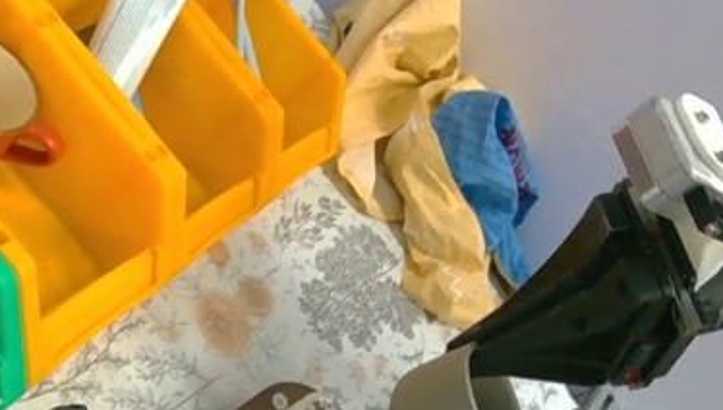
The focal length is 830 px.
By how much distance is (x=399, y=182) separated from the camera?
72.9 centimetres

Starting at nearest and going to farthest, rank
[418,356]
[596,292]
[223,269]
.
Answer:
[596,292]
[223,269]
[418,356]

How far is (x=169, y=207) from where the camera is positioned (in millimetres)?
445

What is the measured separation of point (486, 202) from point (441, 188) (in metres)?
0.080

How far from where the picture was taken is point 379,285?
67.4 centimetres

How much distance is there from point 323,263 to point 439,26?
27.8 centimetres

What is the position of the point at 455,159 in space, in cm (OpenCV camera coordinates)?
(8.1, -3.8, 74.0)

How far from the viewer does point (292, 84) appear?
0.656 metres

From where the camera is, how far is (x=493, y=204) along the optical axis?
2.584 feet

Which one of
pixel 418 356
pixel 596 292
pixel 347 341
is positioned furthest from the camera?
pixel 418 356

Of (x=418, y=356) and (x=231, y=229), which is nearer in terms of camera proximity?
(x=231, y=229)

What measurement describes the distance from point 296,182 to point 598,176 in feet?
1.105

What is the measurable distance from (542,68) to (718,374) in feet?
1.154

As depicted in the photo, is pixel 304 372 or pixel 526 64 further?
pixel 526 64

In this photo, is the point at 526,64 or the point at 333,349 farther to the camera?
the point at 526,64

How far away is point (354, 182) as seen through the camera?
2.313ft

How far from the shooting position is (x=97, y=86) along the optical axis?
438mm

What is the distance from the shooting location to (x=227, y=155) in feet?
1.829

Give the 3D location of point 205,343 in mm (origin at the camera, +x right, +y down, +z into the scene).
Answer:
(-96, 85, 502)

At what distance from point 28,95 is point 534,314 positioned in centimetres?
27.9

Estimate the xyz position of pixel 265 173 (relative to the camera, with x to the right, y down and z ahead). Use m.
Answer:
(-0.064, -0.020, 0.555)

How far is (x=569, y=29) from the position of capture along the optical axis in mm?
833

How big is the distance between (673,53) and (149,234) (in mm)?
553
